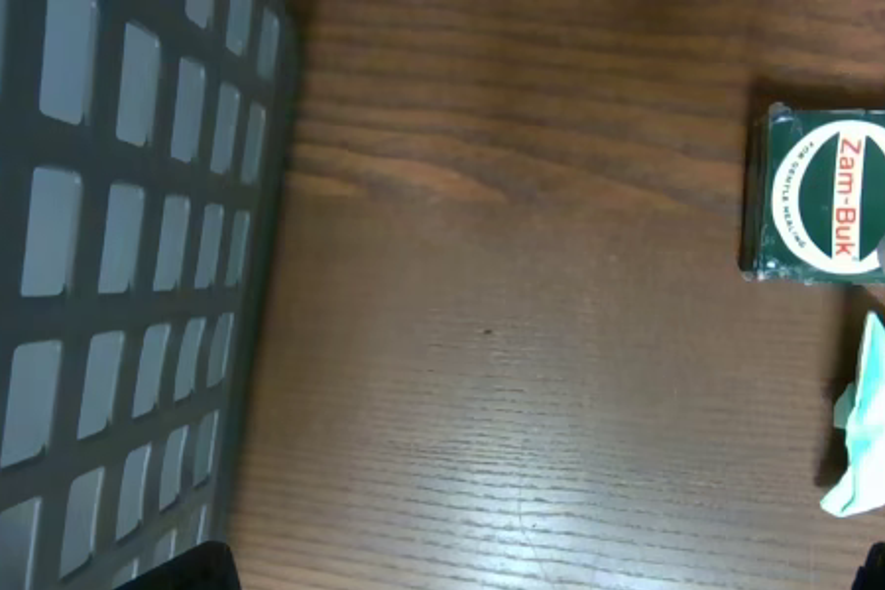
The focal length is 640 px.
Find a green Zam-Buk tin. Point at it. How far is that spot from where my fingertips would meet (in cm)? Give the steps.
Where the fingertips would meet: pixel (534, 581), depth ≈ 9.5 cm
Green Zam-Buk tin: pixel (840, 179), depth ≈ 23.1 cm
Ahead = object depth - fingertip depth = 23.1 - 9.5 = 13.6 cm
Right of the fingertips ≈ 11.0 cm
Down from the fingertips ≈ -9.8 cm
Straight-line distance = √(ahead² + right² + down²) = √(13.6² + 11.0² + (-9.8)²) = 20.0 cm
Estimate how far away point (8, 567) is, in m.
0.138
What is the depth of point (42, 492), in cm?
14.4
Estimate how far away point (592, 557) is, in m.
0.279
